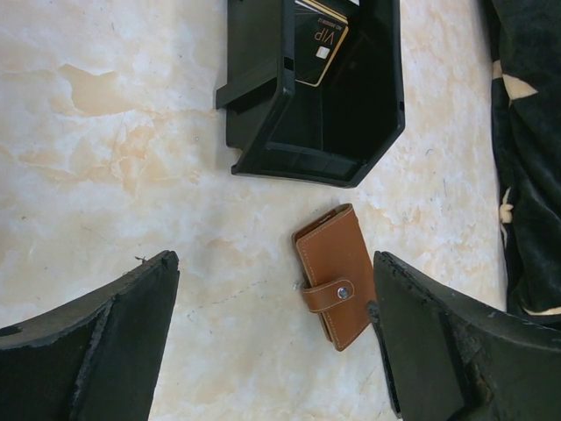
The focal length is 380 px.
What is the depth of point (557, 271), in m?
0.526
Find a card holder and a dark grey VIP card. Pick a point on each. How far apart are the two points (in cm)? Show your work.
Card holder: at (329, 241), depth ≈ 31.3 cm
Dark grey VIP card: at (321, 24), depth ≈ 29.1 cm
Difference across the image ≈ 17.0 cm
Depth difference = 31.3 − 29.1 = 2.2 cm
Straight-line distance = √(difference across the image² + depth difference²) = √(17.0² + 2.2²) = 17.1 cm
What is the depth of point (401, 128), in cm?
28.2
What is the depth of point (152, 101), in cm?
24.4
